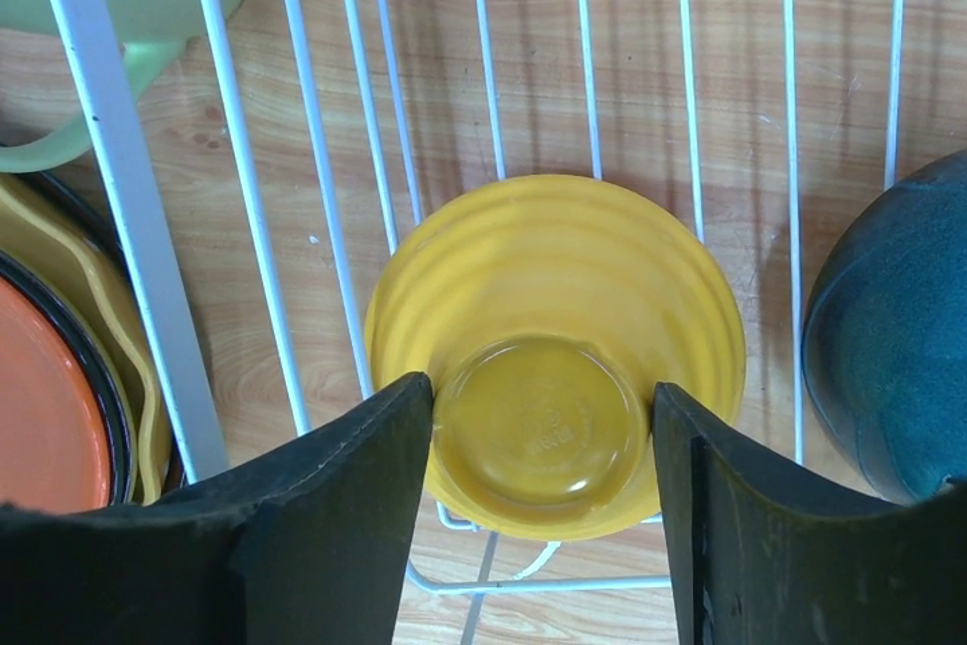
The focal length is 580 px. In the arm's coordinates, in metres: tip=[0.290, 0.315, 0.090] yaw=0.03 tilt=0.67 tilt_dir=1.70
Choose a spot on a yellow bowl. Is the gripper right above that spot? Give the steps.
Yellow bowl: at (555, 303)
Where the gripper would land: (540, 389)
Error right in the picture ≈ 0.005 m
Error up in the picture ≈ 0.023 m
Picture right, in the arm's axes = (cos(yaw), sin(yaw)) = (cos(0.03), sin(0.03)) = (1.000, 0.030)
Picture up, in the arm's axes = (-sin(yaw), cos(yaw)) = (-0.030, 1.000)
Move = error right × picture right + error up × picture up = 0.005 × (1.000, 0.030) + 0.023 × (-0.030, 1.000) = (0.004, 0.023) m
Target = tip + move = (0.290, 0.315) + (0.004, 0.023) = (0.294, 0.338) m
Distance to move = √(0.004² + 0.023²) = 0.023 m
Lined up (within 0.02 m)? 0.023 ≥ 0.02, so no
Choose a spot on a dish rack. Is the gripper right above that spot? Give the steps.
Dish rack: at (199, 453)
Where the gripper would land: (540, 389)
Error right in the picture ≈ -0.064 m
Error up in the picture ≈ -0.001 m
Picture right, in the arm's axes = (cos(yaw), sin(yaw)) = (cos(0.03), sin(0.03)) = (1.000, 0.030)
Picture up, in the arm's axes = (-sin(yaw), cos(yaw)) = (-0.030, 1.000)
Move = error right × picture right + error up × picture up = -0.064 × (1.000, 0.030) + (-0.001) × (-0.030, 1.000) = (-0.064, -0.003) m
Target = tip + move = (0.290, 0.315) + (-0.064, -0.003) = (0.226, 0.312) m
Distance to move = √((-0.064)² + (-0.003)²) = 0.064 m
Lined up (within 0.02 m)? 0.064 ≥ 0.02, so no
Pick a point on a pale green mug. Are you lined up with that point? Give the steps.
Pale green mug: at (156, 26)
Where the gripper would land: (540, 389)
Error right in the picture ≈ -0.129 m
Error up in the picture ≈ 0.104 m
Picture right, in the arm's axes = (cos(yaw), sin(yaw)) = (cos(0.03), sin(0.03)) = (1.000, 0.030)
Picture up, in the arm's axes = (-sin(yaw), cos(yaw)) = (-0.030, 1.000)
Move = error right × picture right + error up × picture up = -0.129 × (1.000, 0.030) + 0.104 × (-0.030, 1.000) = (-0.132, 0.100) m
Target = tip + move = (0.290, 0.315) + (-0.132, 0.100) = (0.158, 0.415) m
Distance to move = √((-0.132)² + 0.100²) = 0.166 m
Lined up (within 0.02 m)? 0.166 ≥ 0.02, so no
